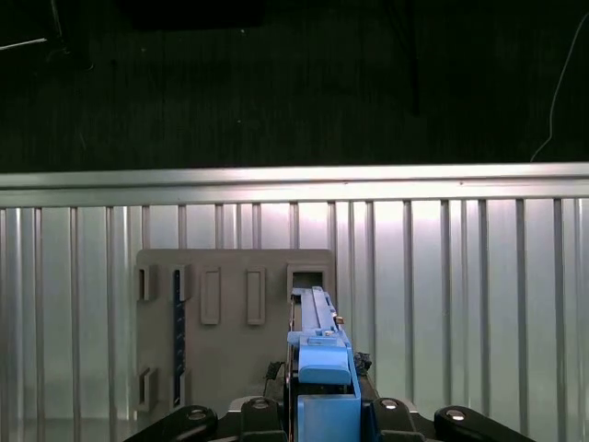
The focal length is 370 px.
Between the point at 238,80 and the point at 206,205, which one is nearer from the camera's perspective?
the point at 206,205

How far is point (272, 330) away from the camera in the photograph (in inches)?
14.72

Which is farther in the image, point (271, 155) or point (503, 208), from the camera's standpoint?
point (271, 155)

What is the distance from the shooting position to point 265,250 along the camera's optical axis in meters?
0.38

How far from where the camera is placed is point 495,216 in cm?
38.0

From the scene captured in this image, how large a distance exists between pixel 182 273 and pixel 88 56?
118.8cm

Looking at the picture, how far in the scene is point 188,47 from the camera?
119.4 centimetres

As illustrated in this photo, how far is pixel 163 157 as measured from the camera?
3.932 ft

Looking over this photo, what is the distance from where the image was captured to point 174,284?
35.3cm

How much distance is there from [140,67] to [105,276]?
1.04 m

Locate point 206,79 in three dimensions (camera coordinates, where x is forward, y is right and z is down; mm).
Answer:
(1194, -290, -479)

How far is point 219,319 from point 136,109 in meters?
1.06

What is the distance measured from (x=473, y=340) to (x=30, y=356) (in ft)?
1.55

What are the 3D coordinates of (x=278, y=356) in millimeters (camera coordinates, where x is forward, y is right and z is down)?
(374, -17, 135)

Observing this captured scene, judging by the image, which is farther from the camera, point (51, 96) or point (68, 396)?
point (51, 96)

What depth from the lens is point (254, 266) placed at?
37.2 centimetres

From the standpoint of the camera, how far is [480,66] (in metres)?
1.18

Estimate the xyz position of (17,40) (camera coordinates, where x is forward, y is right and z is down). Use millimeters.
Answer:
(1176, -905, -603)

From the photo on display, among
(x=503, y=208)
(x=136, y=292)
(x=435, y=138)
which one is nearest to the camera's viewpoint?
(x=136, y=292)

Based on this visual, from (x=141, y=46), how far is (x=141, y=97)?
16.8 centimetres

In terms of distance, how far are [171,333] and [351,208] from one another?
228 mm

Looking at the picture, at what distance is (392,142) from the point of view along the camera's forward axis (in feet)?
3.89

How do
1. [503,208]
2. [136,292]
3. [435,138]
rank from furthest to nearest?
1. [435,138]
2. [503,208]
3. [136,292]
